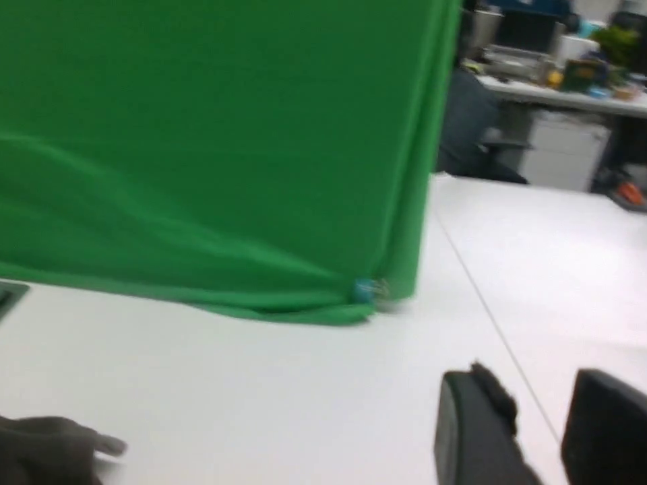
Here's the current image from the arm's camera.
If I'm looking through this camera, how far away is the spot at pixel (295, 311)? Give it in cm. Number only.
68.3
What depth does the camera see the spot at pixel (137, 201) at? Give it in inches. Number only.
25.0
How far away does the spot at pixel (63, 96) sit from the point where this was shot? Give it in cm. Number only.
58.2
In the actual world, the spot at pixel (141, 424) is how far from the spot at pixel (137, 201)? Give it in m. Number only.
0.245
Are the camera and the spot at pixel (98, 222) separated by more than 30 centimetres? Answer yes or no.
yes
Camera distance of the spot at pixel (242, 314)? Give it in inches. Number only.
26.3
